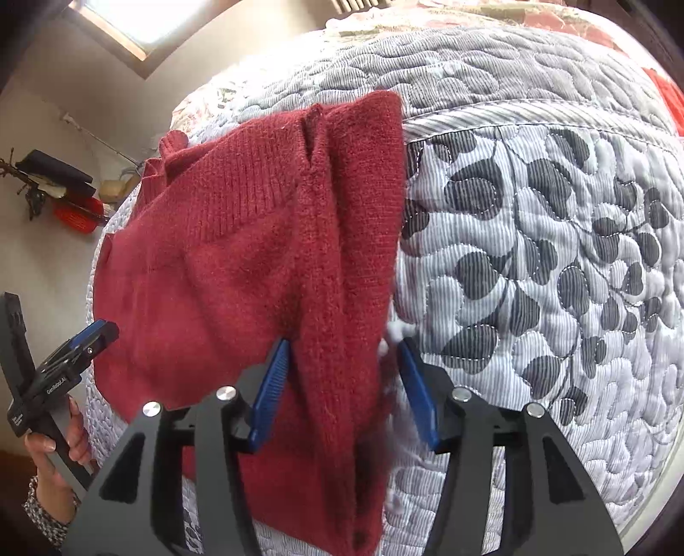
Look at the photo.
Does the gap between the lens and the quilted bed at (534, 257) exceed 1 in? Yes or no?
Yes.
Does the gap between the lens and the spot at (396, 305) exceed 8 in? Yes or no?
No.
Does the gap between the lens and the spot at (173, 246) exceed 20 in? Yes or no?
No.
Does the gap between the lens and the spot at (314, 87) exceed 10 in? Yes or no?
No.
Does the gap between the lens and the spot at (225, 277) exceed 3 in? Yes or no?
Yes.
